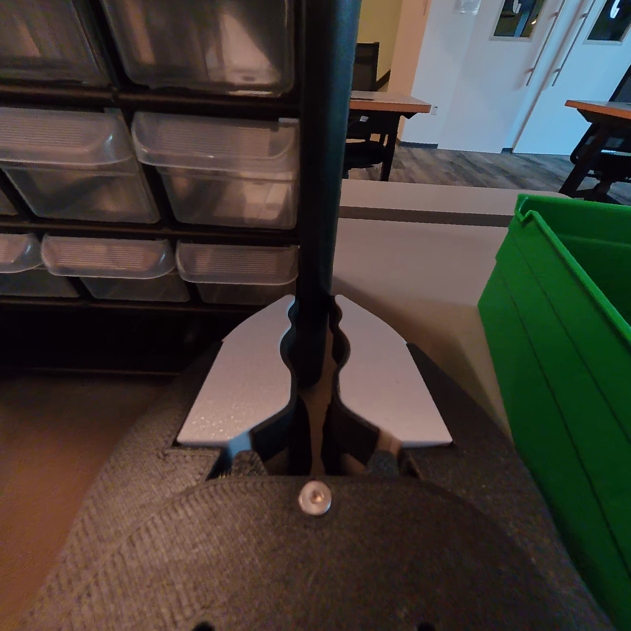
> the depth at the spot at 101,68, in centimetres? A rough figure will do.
It's roughly 8 cm from the lens.
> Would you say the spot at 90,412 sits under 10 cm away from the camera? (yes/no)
no
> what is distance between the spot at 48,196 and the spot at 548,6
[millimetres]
Best guess: 5227 mm.
